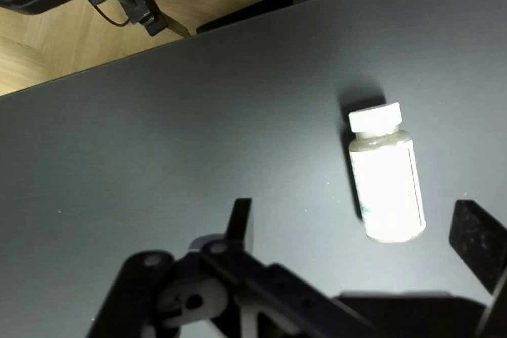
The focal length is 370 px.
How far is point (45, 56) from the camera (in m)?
1.095
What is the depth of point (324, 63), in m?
0.319
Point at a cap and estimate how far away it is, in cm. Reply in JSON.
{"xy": [374, 119], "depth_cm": 29.3}
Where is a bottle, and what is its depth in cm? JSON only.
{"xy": [381, 148], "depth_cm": 29.0}
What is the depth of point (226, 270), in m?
0.103
